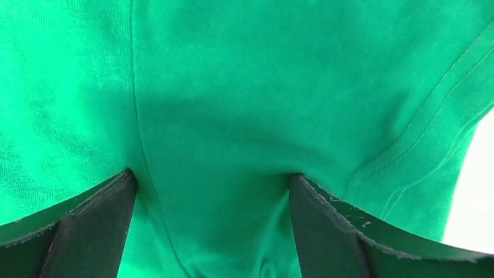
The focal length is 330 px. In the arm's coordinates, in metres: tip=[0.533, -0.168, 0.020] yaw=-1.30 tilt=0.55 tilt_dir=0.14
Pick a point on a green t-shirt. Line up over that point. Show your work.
Green t-shirt: pixel (219, 65)
Spot straight below the gripper: (211, 178)
Error right in the picture ≈ 0.004 m
Error up in the picture ≈ 0.051 m
Picture right, in the arm's axes = (cos(yaw), sin(yaw)) = (cos(-1.30), sin(-1.30)) = (0.267, -0.964)
Picture up, in the arm's axes = (-sin(yaw), cos(yaw)) = (0.964, 0.267)
Move = error right × picture right + error up × picture up = 0.004 × (0.267, -0.964) + 0.051 × (0.964, 0.267) = (0.050, 0.010) m
Target = tip + move = (0.533, -0.168) + (0.050, 0.010) = (0.583, -0.158) m
Length of the move = √(0.050² + 0.010²) = 0.051 m
Lined up before moving (within 0.02 m)? 0.051 ≥ 0.02, so no
